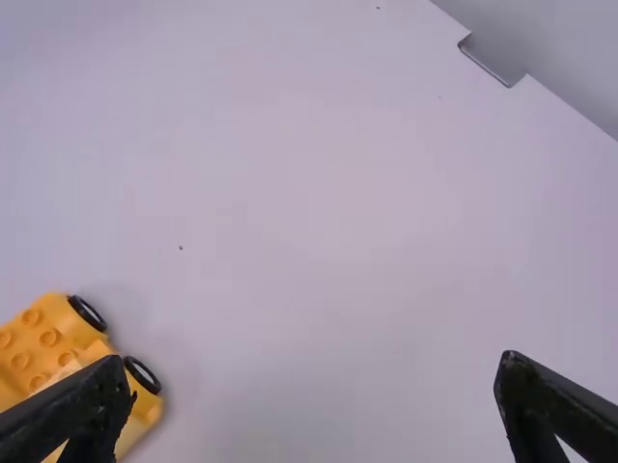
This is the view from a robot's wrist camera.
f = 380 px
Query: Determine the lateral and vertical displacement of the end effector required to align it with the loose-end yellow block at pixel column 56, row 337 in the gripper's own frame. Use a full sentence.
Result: To line the gripper up with the loose-end yellow block at pixel column 56, row 337 in its own frame, it should move 13.3 centimeters to the left and 6.0 centimeters down.
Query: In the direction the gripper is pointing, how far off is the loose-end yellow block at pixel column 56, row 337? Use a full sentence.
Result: The approach-axis offset between the TCP and the loose-end yellow block at pixel column 56, row 337 is 8.2 centimeters.
